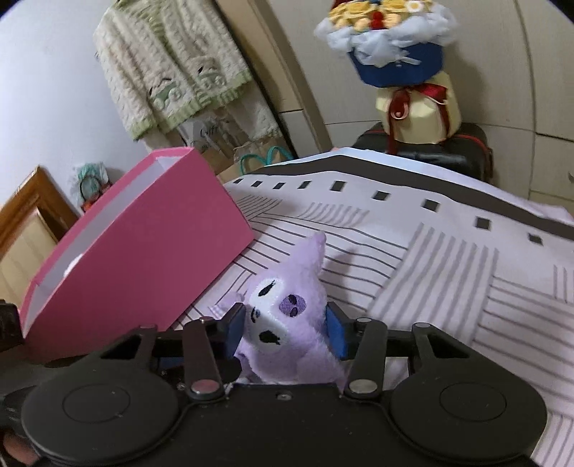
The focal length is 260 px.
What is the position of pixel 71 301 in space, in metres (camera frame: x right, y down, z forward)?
(-0.174, 0.043, 0.165)

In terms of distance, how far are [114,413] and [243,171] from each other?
1.092 meters

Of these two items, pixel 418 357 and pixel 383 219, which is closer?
pixel 418 357

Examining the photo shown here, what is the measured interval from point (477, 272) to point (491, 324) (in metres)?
0.044

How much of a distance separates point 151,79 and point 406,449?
1080mm

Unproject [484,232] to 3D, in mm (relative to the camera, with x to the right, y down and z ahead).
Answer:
(168, -14, 177)

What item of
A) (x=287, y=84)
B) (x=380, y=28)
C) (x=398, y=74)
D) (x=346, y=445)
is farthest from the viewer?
(x=287, y=84)

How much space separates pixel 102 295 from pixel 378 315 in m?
0.214

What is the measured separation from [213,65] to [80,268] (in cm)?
101.1

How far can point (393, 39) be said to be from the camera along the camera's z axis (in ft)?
1.032

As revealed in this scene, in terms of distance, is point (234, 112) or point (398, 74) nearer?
point (398, 74)

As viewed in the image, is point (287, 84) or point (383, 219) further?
point (287, 84)

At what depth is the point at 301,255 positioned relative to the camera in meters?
0.139

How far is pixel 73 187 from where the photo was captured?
109.2 cm

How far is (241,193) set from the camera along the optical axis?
387 mm

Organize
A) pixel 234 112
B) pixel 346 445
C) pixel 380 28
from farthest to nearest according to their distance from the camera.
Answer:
pixel 234 112 > pixel 380 28 > pixel 346 445

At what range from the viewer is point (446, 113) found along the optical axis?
1.369 ft

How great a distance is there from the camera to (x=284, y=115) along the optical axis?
43.72 inches

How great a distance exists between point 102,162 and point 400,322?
1.594m

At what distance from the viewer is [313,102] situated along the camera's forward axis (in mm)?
1016

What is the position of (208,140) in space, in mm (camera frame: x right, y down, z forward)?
(-435, -632, 1425)

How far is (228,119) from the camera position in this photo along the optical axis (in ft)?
4.160

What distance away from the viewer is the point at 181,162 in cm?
19.9
